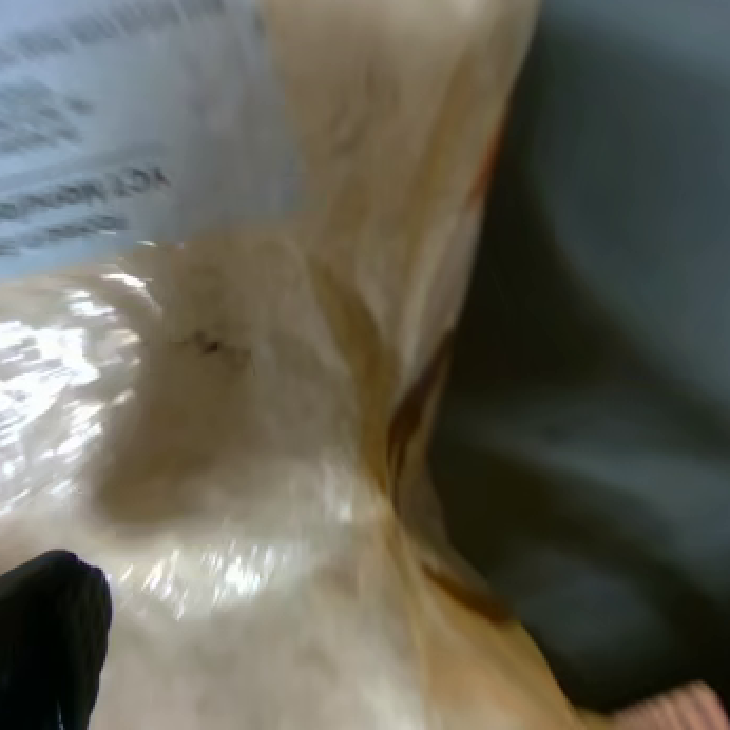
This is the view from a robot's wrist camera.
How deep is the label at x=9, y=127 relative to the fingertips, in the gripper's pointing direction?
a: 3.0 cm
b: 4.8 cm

b

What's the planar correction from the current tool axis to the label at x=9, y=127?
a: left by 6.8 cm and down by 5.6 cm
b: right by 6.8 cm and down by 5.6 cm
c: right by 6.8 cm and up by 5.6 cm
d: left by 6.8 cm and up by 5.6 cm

d

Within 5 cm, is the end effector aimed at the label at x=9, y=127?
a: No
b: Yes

a

